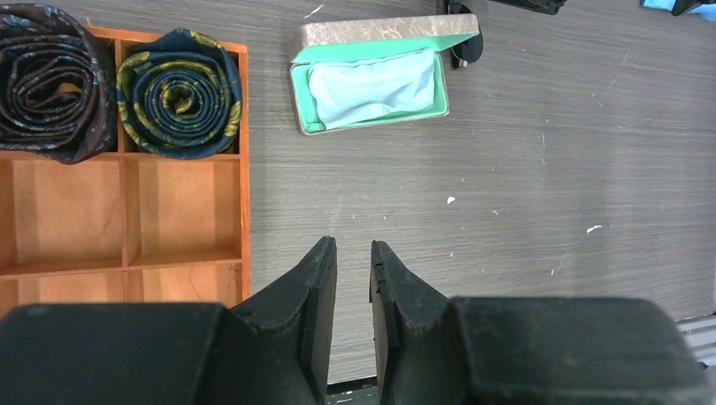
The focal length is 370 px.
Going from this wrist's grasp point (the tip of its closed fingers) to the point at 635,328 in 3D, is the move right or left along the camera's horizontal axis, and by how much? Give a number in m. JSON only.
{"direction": "right", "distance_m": 0.027}

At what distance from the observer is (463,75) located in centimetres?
40.9

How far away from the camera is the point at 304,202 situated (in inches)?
14.04

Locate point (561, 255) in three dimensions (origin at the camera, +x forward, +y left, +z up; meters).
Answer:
(0.476, -0.267, -0.066)

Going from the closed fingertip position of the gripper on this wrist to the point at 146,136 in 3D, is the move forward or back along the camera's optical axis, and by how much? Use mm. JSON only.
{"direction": "forward", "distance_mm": 120}

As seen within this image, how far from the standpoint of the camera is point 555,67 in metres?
0.454

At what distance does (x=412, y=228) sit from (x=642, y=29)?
0.444 metres

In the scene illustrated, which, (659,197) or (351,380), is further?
(659,197)

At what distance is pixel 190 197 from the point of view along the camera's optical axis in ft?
1.043

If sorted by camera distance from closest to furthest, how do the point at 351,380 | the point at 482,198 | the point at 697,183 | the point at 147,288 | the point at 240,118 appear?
1. the point at 240,118
2. the point at 147,288
3. the point at 351,380
4. the point at 482,198
5. the point at 697,183

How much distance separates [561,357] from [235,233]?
328 mm

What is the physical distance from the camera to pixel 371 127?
375 millimetres

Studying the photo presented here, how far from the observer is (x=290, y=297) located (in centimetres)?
8.6

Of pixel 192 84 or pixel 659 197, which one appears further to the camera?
pixel 659 197

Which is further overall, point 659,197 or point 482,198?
point 659,197

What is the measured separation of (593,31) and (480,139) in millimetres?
231

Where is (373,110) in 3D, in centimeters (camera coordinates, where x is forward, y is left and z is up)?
(35.9, -1.6, 9.3)

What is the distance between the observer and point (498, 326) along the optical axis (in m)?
0.033

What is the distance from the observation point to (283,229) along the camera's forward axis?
351mm

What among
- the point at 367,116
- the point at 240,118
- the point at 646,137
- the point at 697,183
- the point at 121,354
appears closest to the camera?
the point at 121,354

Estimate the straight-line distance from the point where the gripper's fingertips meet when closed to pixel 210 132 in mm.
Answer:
189

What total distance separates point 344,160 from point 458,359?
0.339 m

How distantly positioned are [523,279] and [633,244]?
0.678ft

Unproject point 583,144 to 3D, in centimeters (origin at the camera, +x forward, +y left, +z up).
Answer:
(47.7, -29.7, 8.0)

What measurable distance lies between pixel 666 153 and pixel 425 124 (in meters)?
0.410

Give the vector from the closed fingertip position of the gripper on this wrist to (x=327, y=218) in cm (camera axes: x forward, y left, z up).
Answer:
(21.6, 2.8, 0.4)

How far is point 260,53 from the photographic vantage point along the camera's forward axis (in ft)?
1.096
